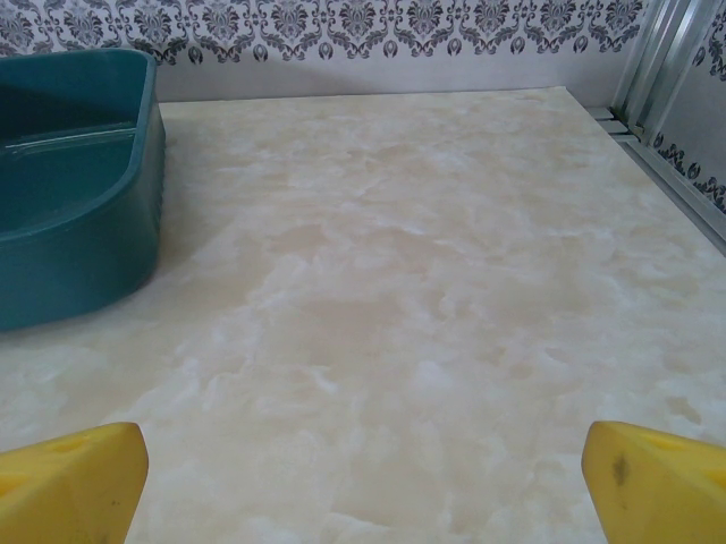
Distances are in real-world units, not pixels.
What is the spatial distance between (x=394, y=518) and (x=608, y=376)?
4.65 inches

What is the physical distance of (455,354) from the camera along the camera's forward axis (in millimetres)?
214

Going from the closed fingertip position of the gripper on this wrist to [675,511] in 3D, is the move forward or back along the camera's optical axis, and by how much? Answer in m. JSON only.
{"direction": "back", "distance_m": 0.024}

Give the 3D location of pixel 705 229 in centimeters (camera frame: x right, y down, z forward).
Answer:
(24.2, -3.4, 31.3)

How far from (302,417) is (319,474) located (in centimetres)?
2.6

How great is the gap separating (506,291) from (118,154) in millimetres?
310

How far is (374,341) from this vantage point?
0.724 ft

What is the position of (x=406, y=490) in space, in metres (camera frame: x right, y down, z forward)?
(0.017, 0.082, 0.170)

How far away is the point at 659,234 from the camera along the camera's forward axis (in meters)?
0.278

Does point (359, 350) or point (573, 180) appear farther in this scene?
point (573, 180)

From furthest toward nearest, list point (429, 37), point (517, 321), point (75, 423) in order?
point (429, 37), point (517, 321), point (75, 423)

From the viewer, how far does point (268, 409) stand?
19.5 centimetres

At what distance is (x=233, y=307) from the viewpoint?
23.8cm

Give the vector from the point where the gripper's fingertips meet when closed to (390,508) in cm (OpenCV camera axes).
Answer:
(1.0, 5.1, 7.2)

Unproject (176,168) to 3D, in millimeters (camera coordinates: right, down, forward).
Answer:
(-144, -84, 342)

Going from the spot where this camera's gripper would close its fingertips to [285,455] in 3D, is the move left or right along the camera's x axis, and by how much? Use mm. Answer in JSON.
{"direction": "left", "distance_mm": 32}

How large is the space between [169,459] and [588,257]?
24.3cm

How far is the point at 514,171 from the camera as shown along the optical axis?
1.087 ft

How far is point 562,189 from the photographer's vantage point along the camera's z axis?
12.34 inches

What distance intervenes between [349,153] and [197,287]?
0.168 meters

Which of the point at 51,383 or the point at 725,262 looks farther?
the point at 725,262

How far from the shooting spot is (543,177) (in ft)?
1.069

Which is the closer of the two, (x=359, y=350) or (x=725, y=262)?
(x=359, y=350)

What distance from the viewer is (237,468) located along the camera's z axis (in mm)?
176

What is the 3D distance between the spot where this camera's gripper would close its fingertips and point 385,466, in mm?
92

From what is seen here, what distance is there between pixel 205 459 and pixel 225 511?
23 mm

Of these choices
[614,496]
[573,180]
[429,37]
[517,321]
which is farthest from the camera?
[429,37]
